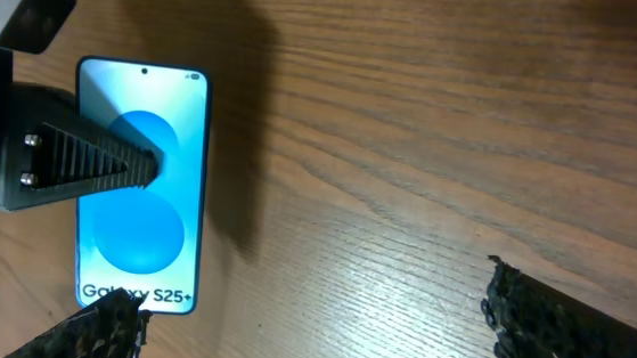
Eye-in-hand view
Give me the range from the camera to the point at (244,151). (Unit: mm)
267 mm

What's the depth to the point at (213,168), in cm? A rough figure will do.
28 cm

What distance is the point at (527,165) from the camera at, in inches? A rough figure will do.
7 in

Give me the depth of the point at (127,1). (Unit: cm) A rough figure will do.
32 cm

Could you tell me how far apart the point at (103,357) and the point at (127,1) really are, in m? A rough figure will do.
0.33 m

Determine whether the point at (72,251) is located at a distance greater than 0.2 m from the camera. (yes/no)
Yes

